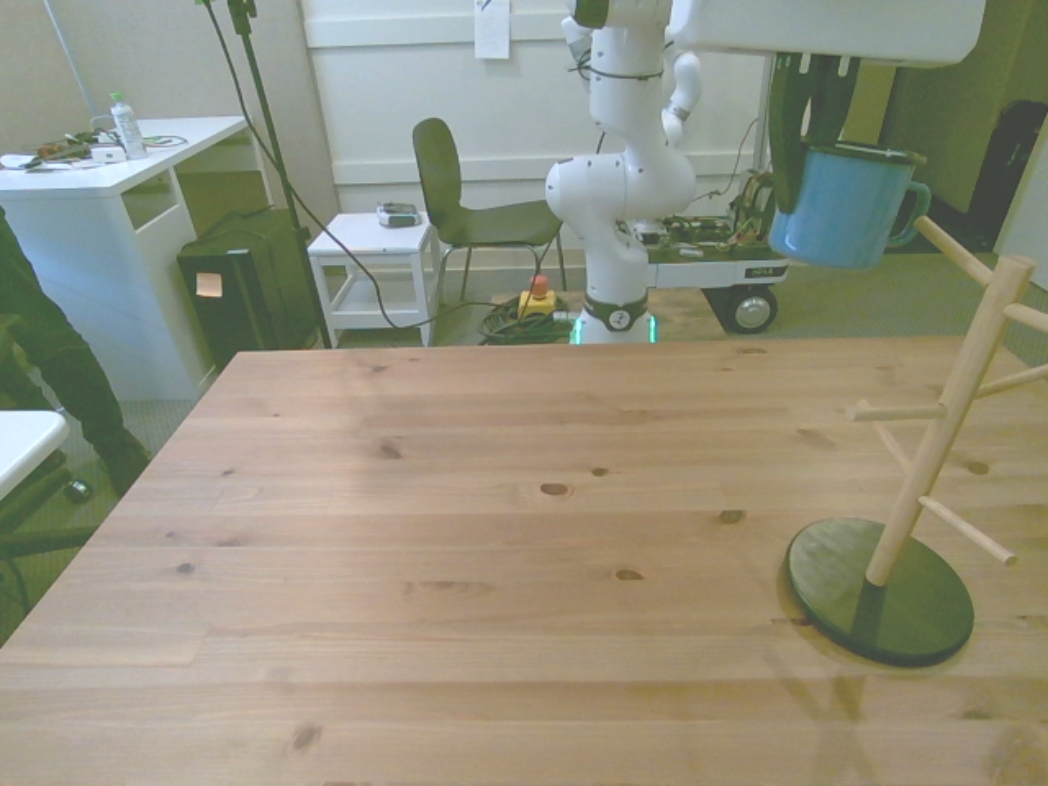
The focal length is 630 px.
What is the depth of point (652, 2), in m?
0.791
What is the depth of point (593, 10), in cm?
79.7
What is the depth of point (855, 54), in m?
0.416
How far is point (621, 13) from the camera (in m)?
0.804
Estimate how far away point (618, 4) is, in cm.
79.0
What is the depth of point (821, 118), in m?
0.430
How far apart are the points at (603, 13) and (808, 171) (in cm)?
49.3
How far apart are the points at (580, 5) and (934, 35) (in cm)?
50.2
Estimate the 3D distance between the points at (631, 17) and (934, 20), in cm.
48.6
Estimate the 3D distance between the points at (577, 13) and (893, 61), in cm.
49.0
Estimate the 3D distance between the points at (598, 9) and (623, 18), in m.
0.039
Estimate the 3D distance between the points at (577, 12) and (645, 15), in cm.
8.8
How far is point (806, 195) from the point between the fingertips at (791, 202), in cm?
1.3
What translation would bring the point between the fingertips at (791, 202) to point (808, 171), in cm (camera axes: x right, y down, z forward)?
0.4, -1.6, -1.7
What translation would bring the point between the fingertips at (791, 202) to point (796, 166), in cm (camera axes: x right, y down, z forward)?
-0.5, -1.9, -2.0
